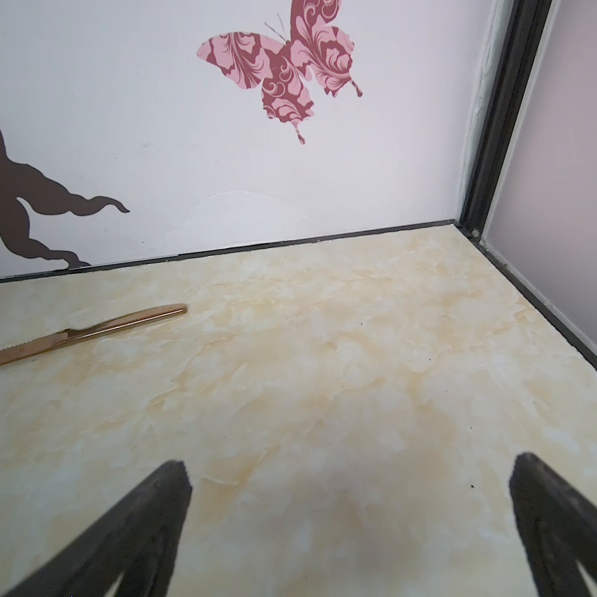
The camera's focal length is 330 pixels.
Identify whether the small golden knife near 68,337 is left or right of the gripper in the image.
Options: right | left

left

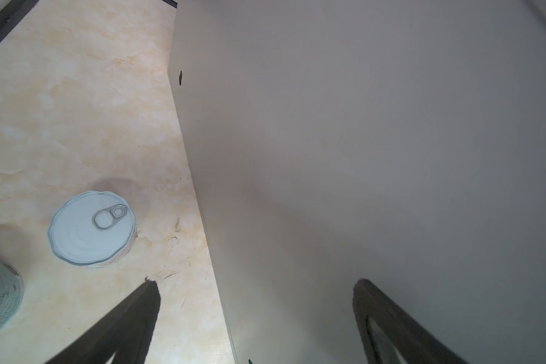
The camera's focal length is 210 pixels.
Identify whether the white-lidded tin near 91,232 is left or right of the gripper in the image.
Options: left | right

left

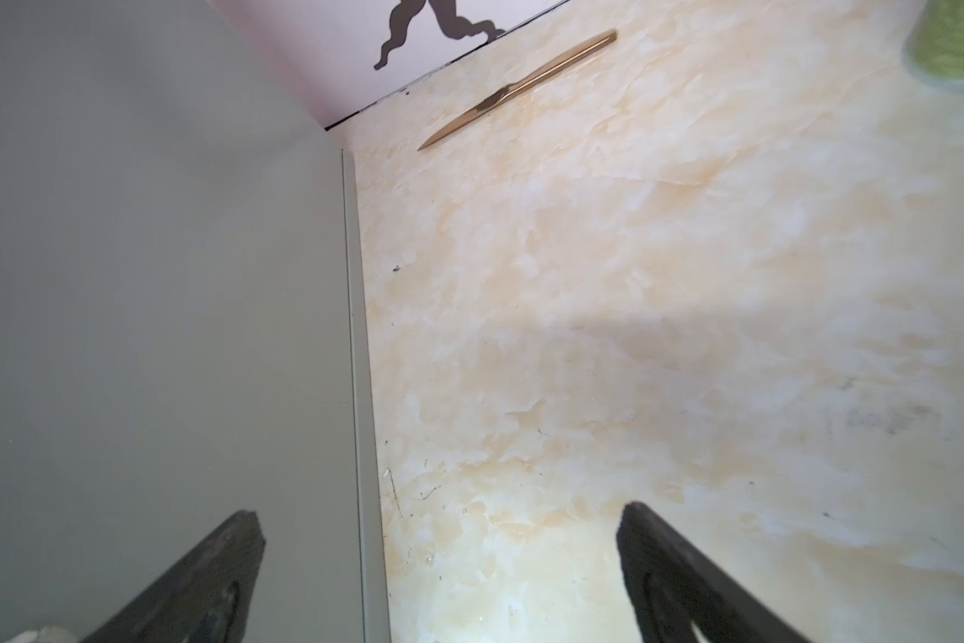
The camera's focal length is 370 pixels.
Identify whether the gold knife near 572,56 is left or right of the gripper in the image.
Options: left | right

right

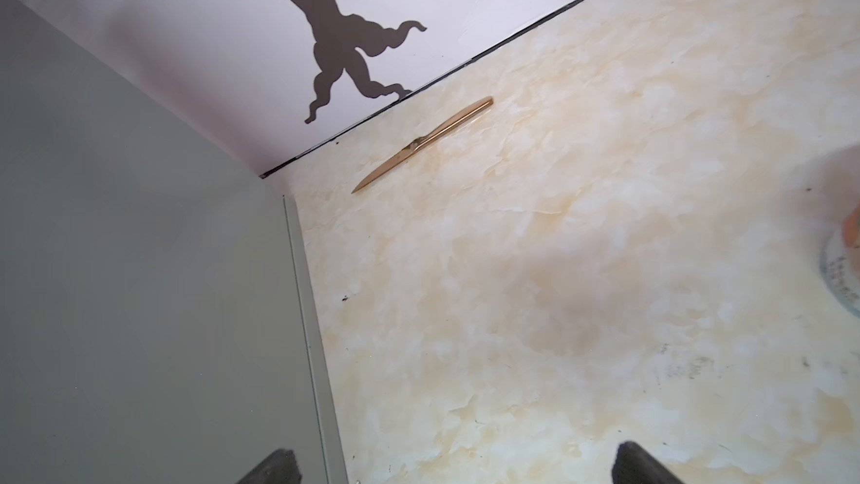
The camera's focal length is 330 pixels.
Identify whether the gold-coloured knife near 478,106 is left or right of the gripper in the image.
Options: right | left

right

